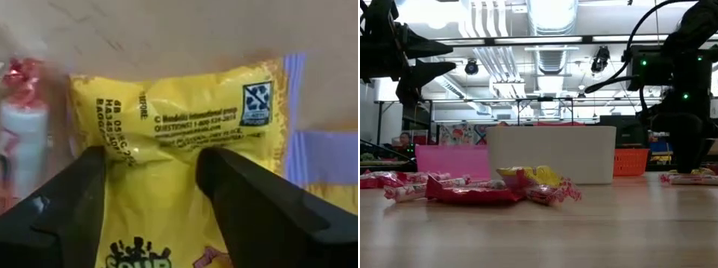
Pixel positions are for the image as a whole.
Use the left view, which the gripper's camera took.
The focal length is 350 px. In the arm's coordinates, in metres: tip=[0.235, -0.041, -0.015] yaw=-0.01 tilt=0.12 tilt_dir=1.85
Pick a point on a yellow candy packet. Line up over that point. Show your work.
Yellow candy packet: at (177, 131)
Spot straight below the gripper: (166, 166)
Offset right in the picture ≈ 0.003 m
Offset up in the picture ≈ 0.015 m
Picture right, in the arm's axes = (cos(yaw), sin(yaw)) = (cos(-0.01), sin(-0.01)) = (1.000, -0.010)
Picture up, in the arm's axes = (-sin(yaw), cos(yaw)) = (0.010, 1.000)
Move = offset right × picture right + offset up × picture up = 0.003 × (1.000, -0.010) + 0.015 × (0.010, 1.000) = (0.003, 0.015) m
Target = tip + move = (0.235, -0.041) + (0.003, 0.015) = (0.238, -0.026) m
Length of the move = √(0.003² + 0.015²) = 0.015 m
Lined up before moving (within 0.02 m)? 0.015 < 0.02, so yes
